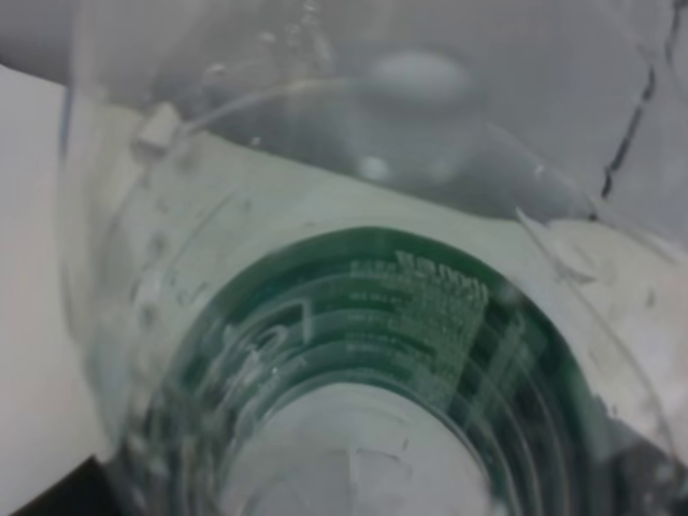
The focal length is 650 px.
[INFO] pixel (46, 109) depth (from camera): 0.352 meters
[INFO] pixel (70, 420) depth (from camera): 0.217 meters
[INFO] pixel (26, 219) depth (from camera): 0.290 meters
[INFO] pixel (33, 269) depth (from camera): 0.269 meters
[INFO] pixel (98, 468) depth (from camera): 0.085 meters
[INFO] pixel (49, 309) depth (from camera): 0.254 meters
